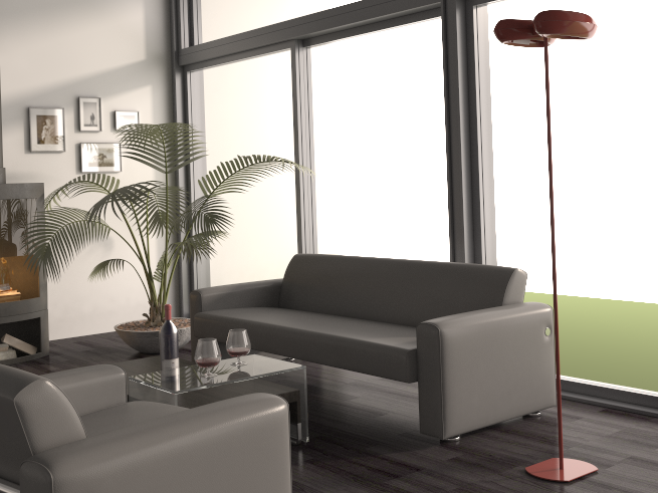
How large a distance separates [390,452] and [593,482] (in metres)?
0.85

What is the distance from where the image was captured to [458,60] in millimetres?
5120

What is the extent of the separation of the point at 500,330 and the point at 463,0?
2054 mm

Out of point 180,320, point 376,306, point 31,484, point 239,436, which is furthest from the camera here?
point 180,320

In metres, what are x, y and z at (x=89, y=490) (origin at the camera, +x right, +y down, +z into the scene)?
(-0.57, 0.58, 2.15)

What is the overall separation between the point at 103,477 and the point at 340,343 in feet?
7.40

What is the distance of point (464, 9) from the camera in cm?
514

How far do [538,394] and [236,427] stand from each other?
2.25 meters

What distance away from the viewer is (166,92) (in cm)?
758

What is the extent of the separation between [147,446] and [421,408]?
1969mm

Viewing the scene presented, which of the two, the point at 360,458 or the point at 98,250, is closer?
the point at 360,458

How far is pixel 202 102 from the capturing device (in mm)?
7710

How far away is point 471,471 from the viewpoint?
3650 millimetres

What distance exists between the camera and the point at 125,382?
3.21 meters

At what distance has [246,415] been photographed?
2568 mm

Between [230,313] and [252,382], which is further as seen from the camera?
[230,313]

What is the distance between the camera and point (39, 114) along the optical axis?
6841 mm

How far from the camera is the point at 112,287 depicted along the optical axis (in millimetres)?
7332

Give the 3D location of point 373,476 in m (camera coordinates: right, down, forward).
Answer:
(0.17, 0.91, 3.62)

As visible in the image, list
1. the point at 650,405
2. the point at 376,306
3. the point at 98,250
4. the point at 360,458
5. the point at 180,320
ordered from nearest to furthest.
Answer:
the point at 360,458, the point at 650,405, the point at 376,306, the point at 180,320, the point at 98,250

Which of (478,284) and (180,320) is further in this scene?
(180,320)

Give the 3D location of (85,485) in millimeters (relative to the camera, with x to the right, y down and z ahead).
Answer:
(-578, 566, 2143)

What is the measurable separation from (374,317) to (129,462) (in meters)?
2.96
